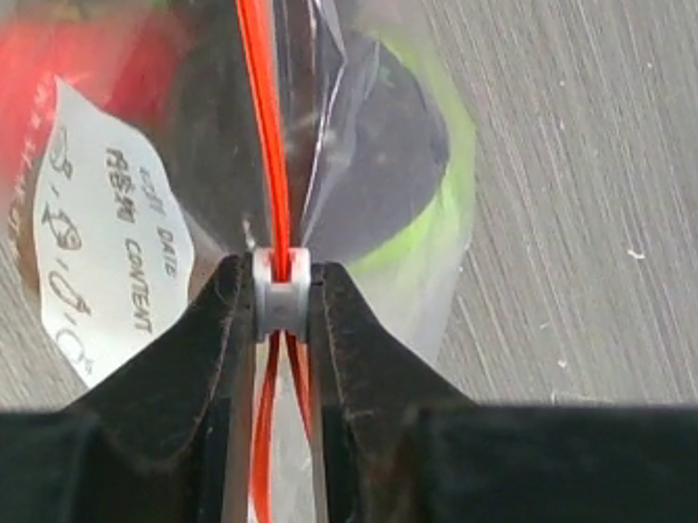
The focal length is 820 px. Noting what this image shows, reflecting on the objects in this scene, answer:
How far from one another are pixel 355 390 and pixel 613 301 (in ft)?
1.299

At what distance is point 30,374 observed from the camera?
331mm

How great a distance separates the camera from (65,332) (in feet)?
0.670

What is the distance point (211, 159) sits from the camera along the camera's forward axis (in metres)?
0.158

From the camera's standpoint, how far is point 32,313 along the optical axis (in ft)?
1.066

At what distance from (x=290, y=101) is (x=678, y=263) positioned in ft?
1.263

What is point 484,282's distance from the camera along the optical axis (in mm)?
418

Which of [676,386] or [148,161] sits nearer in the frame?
[148,161]

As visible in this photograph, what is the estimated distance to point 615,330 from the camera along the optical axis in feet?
1.514

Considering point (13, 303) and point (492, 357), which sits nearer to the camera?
point (13, 303)

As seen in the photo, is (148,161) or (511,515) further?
(148,161)

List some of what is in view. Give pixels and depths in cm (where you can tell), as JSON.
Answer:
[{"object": "white slider", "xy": [282, 286], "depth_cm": 13.1}, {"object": "food", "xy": [65, 84]}]

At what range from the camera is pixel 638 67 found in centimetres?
43.3

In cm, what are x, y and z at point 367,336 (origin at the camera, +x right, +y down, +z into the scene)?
(0.2, 0.9, 10.4)

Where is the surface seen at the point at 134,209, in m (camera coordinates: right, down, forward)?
(-0.046, -0.011, 0.171)

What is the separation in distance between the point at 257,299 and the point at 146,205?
0.171 ft

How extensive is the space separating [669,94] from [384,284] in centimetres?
33.1

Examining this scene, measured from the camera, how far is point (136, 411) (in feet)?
0.262
